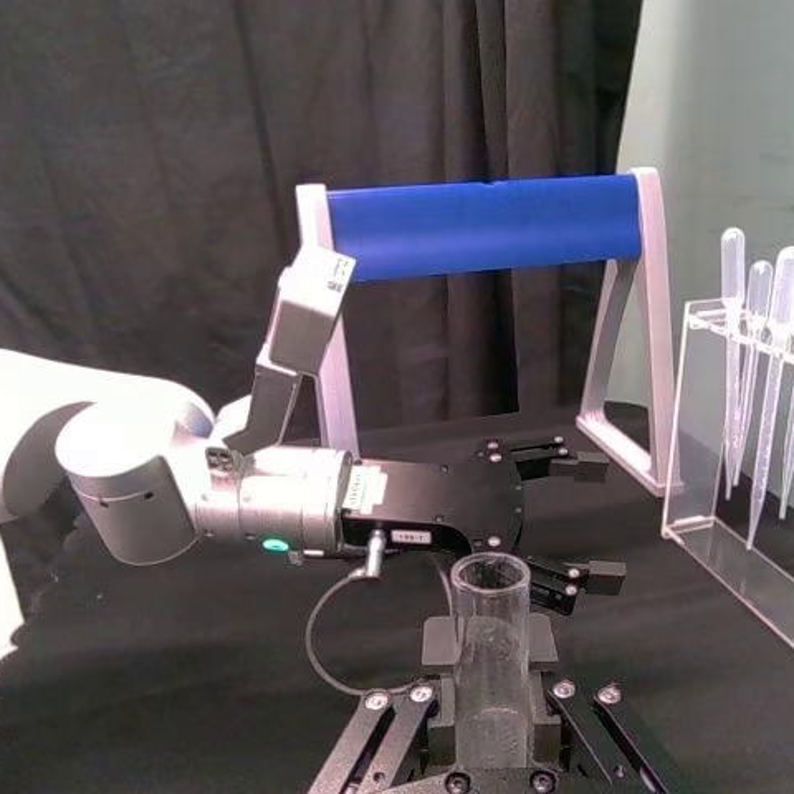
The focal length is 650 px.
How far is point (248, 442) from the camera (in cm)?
32.3
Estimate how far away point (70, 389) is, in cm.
35.2
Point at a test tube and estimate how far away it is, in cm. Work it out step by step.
Position in the image: (495, 702)
Edge pixels: (459, 660), (526, 660)
Size in pixels = 526 - 459 = 67 px
True size ≈ 1.5 cm
Depth = focal length × true size / size in pixels = 650 × 1.5 / 67 = 14.6 cm
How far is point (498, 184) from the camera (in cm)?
51.3
